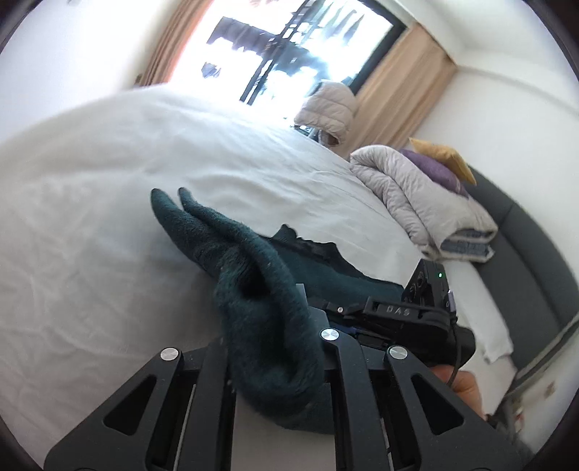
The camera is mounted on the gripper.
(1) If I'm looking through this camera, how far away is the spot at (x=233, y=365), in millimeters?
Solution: 65 mm
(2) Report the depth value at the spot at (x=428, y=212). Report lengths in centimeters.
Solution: 87.4 cm
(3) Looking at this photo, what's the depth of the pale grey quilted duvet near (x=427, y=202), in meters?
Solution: 0.891 m
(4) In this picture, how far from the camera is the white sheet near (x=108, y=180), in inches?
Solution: 9.4 in
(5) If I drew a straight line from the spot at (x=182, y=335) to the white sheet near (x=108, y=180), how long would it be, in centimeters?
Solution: 23.8 cm
